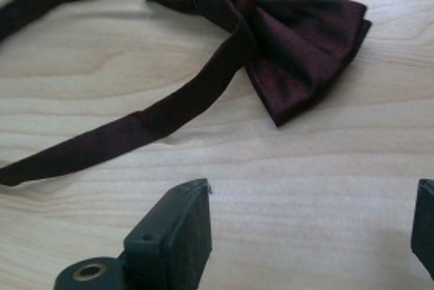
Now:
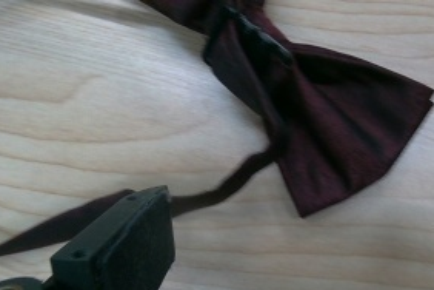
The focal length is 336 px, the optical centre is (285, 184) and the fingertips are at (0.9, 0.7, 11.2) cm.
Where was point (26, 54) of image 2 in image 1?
[70, 47]
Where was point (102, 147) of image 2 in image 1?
[117, 98]
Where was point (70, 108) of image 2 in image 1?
[96, 76]
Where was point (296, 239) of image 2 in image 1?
[274, 146]
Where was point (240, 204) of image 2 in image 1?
[225, 125]
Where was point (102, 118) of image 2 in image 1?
[119, 79]
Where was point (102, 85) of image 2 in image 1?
[122, 59]
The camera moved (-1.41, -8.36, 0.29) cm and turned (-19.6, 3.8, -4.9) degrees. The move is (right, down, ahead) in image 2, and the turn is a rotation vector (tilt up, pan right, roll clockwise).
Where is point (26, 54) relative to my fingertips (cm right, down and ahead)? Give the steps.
Same point in image 1: (70, 47)
Lens distortion: small
Without the rotation = (70, 47) rotated by (19.6, -3.8, 4.9) degrees = (-4, -158)
Parallax in y = -158 − 54 = -212 px
Pixels from centre = -158 − 184 = -342 px
Depth = (focal length × move down − pixels from centre × move ahead) ÷ parallax = (336 × (-8.36) − (-342) × 0.29) ÷ (-212) = (-2808.96 − (-99.18)) ÷ (-212) = -2709.78 ÷ (-212) = 12.8 cm
Right of the camera = (x − centre x) × depth ÷ focal length = (26 − 285) × 12.8 ÷ 336 = -9.9 cm
Down from the camera = (y − centre y) × depth ÷ focal length = (54 − 184) × 12.8 ÷ 336 = -5.0 cm
Offset = (right, down, depth) − fingertips = (-9.9, -5.0, 12.8) − (0.9, 0.7, 11.2) = (-10.8, -5.7, 1.6) cm
Is that point where the fingertips would close? no
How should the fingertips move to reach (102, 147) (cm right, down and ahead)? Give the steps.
Same point in image 1: (117, 98)
Lens distortion: small
Without the rotation = (117, 98) rotated by (19.6, -3.8, 4.9) degrees = (69, -69)
Parallax in y = -69 − 147 = -216 px
Pixels from centre = -69 − 184 = -253 px
Depth = (focal length × move down − pixels from centre × move ahead) ÷ parallax = (336 × (-8.36) − (-253) × 0.29) ÷ (-216) = (-2808.96 − (-73.37)) ÷ (-216) = -2735.59 ÷ (-216) = 12.7 cm
Right of the camera = (x − centre x) × depth ÷ focal length = (102 − 285) × 12.7 ÷ 336 = -6.9 cm
Down from the camera = (y − centre y) × depth ÷ focal length = (147 − 184) × 12.7 ÷ 336 = -1.4 cm
Offset = (right, down, depth) − fingertips = (-6.9, -1.4, 12.7) − (0.9, 0.7, 11.2) = (-7.8, -2.1, 1.5) cm
Is that point where the fingertips would close? no
